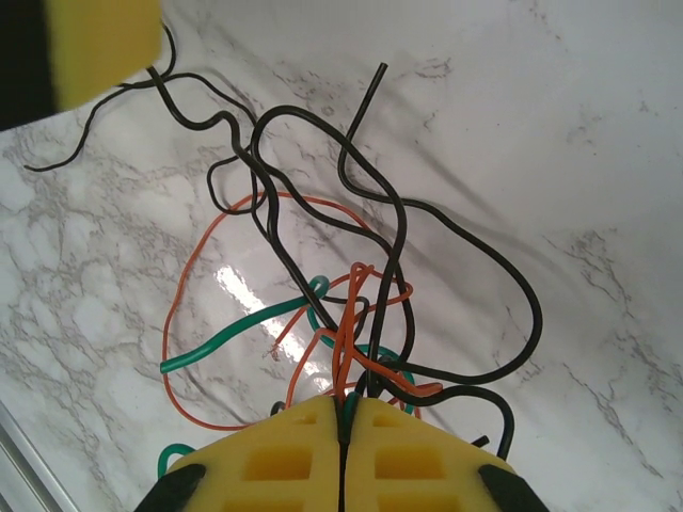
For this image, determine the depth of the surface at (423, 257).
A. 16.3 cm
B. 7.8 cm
A
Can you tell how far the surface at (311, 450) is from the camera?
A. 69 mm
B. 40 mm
A
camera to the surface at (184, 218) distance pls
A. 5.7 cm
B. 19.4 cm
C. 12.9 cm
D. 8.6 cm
B
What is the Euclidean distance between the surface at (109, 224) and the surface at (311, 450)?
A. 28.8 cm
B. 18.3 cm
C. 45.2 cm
B
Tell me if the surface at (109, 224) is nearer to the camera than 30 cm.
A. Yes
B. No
A
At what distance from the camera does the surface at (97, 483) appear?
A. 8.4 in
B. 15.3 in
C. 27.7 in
A
